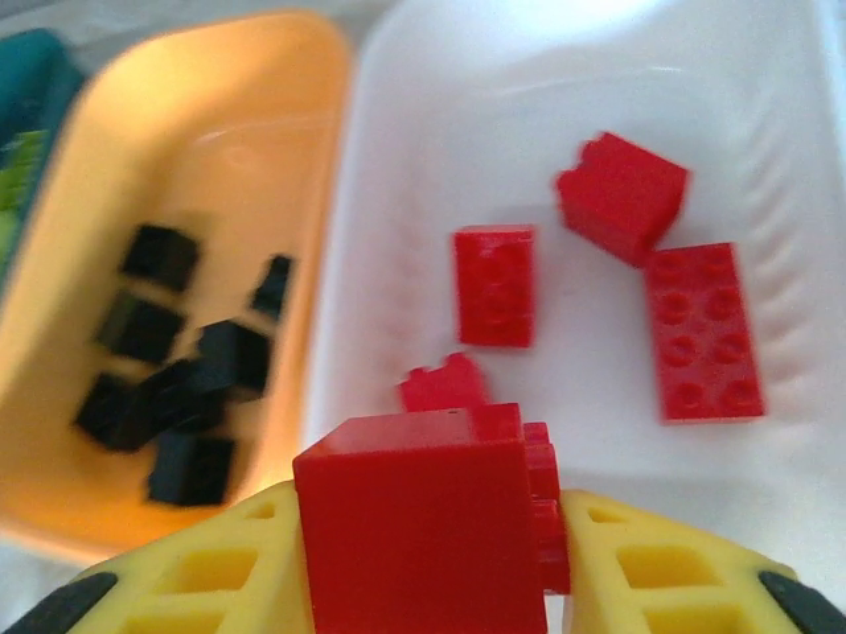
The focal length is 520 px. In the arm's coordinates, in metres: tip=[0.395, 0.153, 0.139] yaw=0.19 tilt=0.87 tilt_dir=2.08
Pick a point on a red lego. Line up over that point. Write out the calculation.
Red lego: at (703, 346)
Going straight down, the gripper lands at: (426, 518)
Error right in the picture: about 0.067 m
Error up in the picture: about 0.055 m
Picture right, in the arm's axes = (cos(yaw), sin(yaw)) = (cos(0.19), sin(0.19)) = (0.982, 0.189)
Picture up, in the arm's axes = (-sin(yaw), cos(yaw)) = (-0.189, 0.982)
Move = error right * picture right + error up * picture up = 0.067 * (0.982, 0.189) + 0.055 * (-0.189, 0.982) = (0.055, 0.067) m
New position = tip + move = (0.395, 0.153) + (0.055, 0.067) = (0.450, 0.220) m
Distance to move = sqrt(0.055^2 + 0.067^2) = 0.087 m
Lined up before moving (within 0.02 m)? 0.087 >= 0.02, so no
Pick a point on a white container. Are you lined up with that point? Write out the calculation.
White container: at (480, 93)
Going straight down, the gripper lands at: (426, 518)
Error right in the picture: about -0.008 m (as if seen from straight overhead; perspective puts the point's pixel right of the landing spot)
Error up in the picture: about 0.193 m
Picture right, in the arm's axes = (cos(yaw), sin(yaw)) = (cos(0.19), sin(0.19)) = (0.982, 0.189)
Picture up, in the arm's axes = (-sin(yaw), cos(yaw)) = (-0.189, 0.982)
Move = error right * picture right + error up * picture up = -0.008 * (0.982, 0.189) + 0.193 * (-0.189, 0.982) = (-0.044, 0.188) m
New position = tip + move = (0.395, 0.153) + (-0.044, 0.188) = (0.351, 0.341) m
Distance to move = sqrt((-0.044)^2 + 0.188^2) = 0.193 m
Lined up (within 0.02 m)? 0.193 >= 0.02, so no
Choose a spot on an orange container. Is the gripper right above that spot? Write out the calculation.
Orange container: at (204, 135)
Going straight down, the gripper lands at: (426, 518)
Error right in the picture: about -0.177 m
Error up in the picture: about 0.216 m
Picture right, in the arm's axes = (cos(yaw), sin(yaw)) = (cos(0.19), sin(0.19)) = (0.982, 0.189)
Picture up, in the arm's axes = (-sin(yaw), cos(yaw)) = (-0.189, 0.982)
Move = error right * picture right + error up * picture up = -0.177 * (0.982, 0.189) + 0.216 * (-0.189, 0.982) = (-0.215, 0.179) m
New position = tip + move = (0.395, 0.153) + (-0.215, 0.179) = (0.180, 0.332) m
Distance to move = sqrt((-0.215)^2 + 0.179^2) = 0.280 m
Lined up (within 0.02 m)? 0.280 >= 0.02, so no
